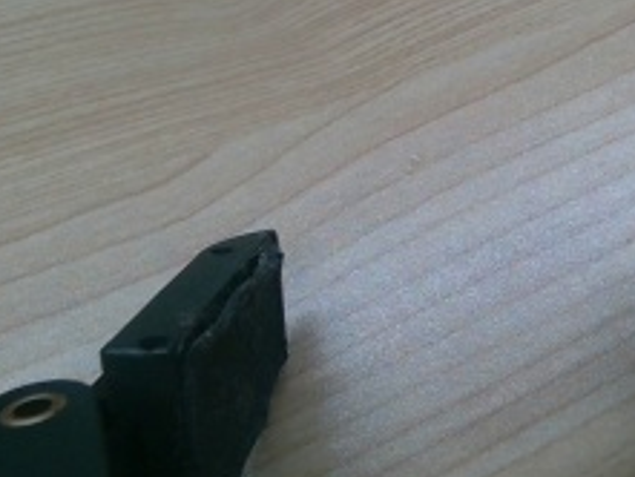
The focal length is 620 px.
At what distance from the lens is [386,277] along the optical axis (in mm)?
117

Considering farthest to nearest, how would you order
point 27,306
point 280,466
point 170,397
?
point 27,306, point 280,466, point 170,397

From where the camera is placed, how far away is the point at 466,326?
11.1cm

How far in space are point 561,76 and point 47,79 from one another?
11.6cm

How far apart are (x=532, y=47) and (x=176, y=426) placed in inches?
4.54

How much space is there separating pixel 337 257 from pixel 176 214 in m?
0.034

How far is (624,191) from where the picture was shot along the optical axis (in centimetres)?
11.8

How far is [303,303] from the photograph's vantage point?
118 millimetres

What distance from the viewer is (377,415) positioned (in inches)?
4.19

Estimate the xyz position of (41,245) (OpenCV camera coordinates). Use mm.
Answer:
(-52, 1, 131)

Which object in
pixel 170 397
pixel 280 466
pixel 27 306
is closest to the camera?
pixel 170 397

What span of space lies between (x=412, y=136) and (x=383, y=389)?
5.4 centimetres

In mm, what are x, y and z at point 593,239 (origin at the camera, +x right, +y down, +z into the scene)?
(54, 0, 114)

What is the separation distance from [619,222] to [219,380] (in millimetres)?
84

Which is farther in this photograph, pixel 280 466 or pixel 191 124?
pixel 191 124

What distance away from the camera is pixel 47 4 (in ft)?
0.541

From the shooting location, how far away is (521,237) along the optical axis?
11.7cm

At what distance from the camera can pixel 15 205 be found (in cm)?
13.7

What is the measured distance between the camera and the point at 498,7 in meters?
0.146

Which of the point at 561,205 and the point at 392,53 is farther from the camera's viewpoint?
the point at 392,53

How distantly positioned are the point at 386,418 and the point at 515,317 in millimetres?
30

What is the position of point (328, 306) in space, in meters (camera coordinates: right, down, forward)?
(0.003, 0.012, 0.117)
